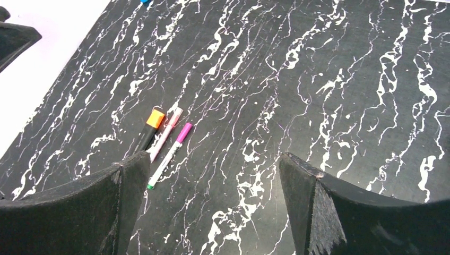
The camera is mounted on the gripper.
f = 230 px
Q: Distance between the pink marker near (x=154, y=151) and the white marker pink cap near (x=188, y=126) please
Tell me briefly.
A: About 3.2 inches apart.
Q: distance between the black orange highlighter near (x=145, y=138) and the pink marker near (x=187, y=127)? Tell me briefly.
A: Roughly 3.5 inches in a straight line.
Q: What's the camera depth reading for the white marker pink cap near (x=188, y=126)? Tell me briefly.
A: Close to 17.2 inches.
